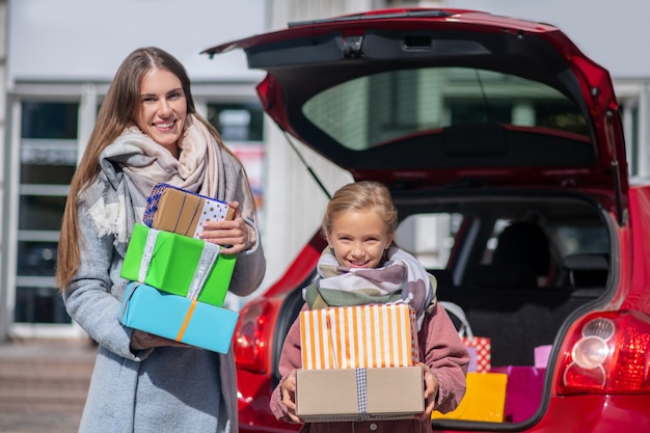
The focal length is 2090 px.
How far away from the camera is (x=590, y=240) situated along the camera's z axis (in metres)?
12.1

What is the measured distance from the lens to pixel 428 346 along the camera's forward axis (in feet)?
17.4

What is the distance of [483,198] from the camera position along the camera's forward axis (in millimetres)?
8398

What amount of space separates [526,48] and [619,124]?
0.64 metres

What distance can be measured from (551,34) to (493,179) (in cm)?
236

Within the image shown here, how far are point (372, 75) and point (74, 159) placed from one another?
13.2m

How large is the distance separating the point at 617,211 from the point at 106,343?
9.15 feet

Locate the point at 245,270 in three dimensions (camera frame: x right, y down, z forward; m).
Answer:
(-0.21, 0.14, 5.47)

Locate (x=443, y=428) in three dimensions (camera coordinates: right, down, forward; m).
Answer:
(0.38, 0.68, 6.67)

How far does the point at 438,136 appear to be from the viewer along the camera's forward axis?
28.3 ft

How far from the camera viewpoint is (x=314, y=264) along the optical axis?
8055mm

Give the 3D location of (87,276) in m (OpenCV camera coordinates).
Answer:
(-0.60, 0.15, 5.30)

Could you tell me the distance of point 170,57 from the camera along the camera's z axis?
5672 mm

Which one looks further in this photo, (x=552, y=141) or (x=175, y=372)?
(x=552, y=141)

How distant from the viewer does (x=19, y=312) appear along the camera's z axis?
68.7ft

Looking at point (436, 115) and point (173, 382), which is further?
point (436, 115)

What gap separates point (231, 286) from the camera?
5.60 metres

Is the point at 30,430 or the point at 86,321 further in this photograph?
the point at 30,430

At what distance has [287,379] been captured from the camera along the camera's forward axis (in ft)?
16.8

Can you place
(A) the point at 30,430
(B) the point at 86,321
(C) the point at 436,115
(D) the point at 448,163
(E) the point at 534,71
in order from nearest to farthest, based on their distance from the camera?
(B) the point at 86,321, (E) the point at 534,71, (D) the point at 448,163, (A) the point at 30,430, (C) the point at 436,115

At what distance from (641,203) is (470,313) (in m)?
1.51

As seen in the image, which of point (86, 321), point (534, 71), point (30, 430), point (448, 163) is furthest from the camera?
point (30, 430)

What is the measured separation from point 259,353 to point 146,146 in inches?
84.3
